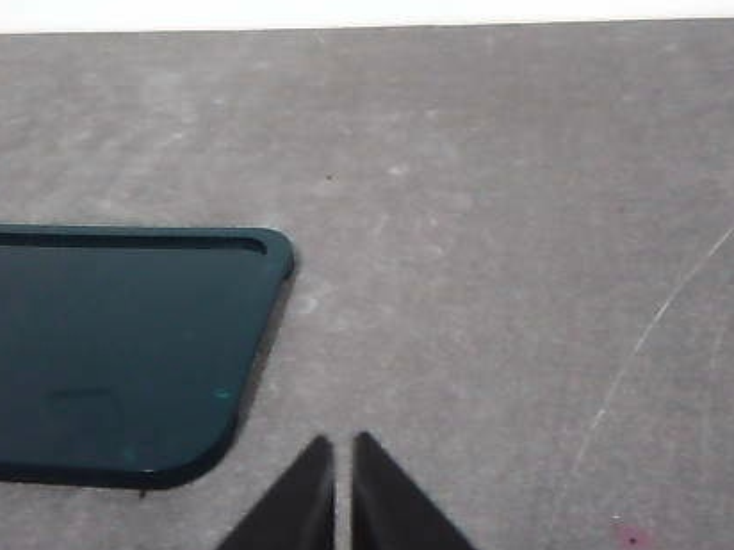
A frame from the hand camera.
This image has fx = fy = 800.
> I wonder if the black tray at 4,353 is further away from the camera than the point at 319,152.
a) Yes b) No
b) No
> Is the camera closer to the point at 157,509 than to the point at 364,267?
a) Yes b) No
a) Yes
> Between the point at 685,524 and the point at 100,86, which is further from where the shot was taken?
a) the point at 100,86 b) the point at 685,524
a) the point at 100,86
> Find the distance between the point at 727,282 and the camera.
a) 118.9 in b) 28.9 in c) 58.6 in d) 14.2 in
d) 14.2 in
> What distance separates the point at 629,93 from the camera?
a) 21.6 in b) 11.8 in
a) 21.6 in
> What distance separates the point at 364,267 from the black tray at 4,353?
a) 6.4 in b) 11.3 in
a) 6.4 in
